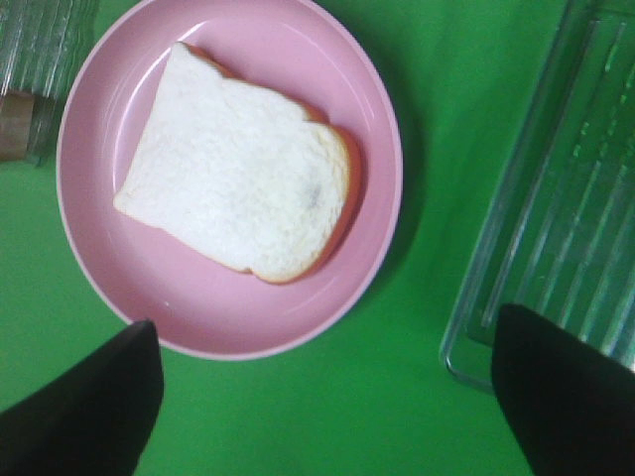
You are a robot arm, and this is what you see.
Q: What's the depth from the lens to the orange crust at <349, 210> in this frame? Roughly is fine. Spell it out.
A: twenty-seven centimetres
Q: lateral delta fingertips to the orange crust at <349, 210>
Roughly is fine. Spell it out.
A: right by two centimetres
